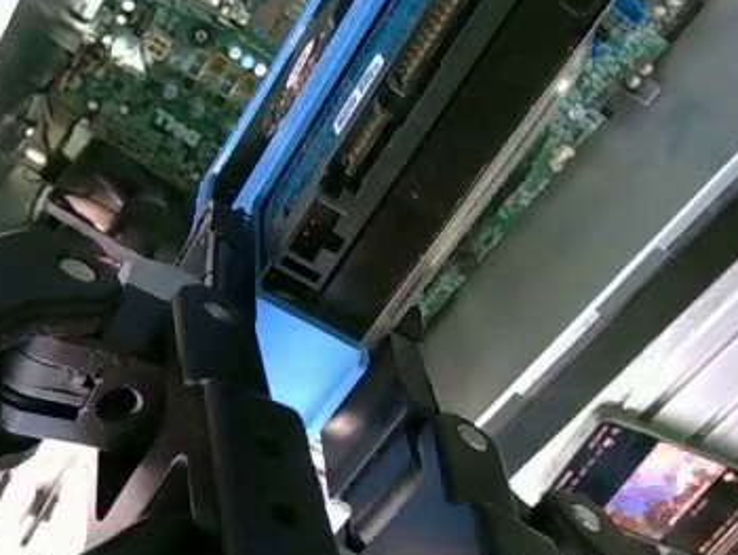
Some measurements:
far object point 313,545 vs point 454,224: point 454,224
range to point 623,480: 566 millimetres
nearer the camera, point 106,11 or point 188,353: point 188,353
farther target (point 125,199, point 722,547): point 722,547
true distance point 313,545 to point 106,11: 387 millimetres
